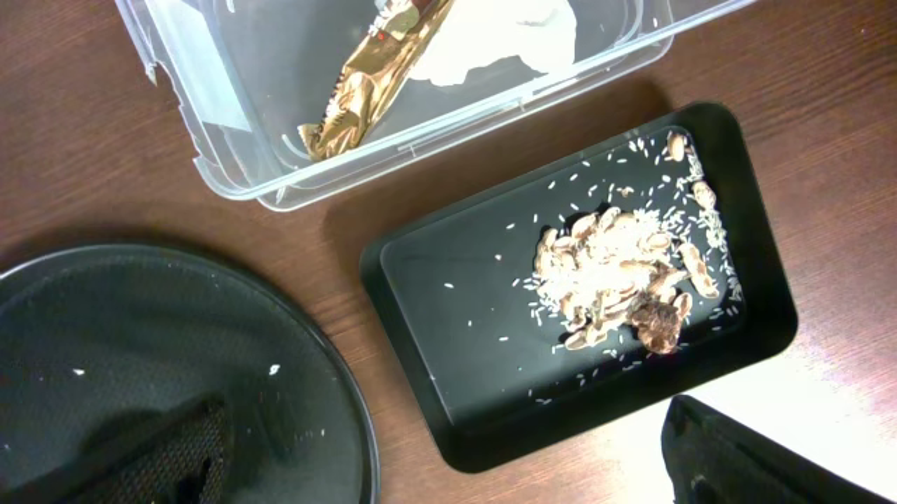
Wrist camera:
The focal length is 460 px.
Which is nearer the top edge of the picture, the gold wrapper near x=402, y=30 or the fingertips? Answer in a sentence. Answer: The gold wrapper near x=402, y=30 is nearer the top of the picture than the fingertips.
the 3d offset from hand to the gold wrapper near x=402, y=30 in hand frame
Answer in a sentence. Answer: It needs 2.6 cm to the left, 7.9 cm up and 22.7 cm forward.
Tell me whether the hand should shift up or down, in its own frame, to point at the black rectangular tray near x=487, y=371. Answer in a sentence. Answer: To aim directly at the black rectangular tray near x=487, y=371, the end effector must shift, in its own frame, down.
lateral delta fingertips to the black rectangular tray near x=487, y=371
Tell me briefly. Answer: 3.2 cm to the right or so.
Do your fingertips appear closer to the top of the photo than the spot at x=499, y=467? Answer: Yes.
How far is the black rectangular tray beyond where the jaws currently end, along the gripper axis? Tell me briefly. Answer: Around 21.2 cm forward.
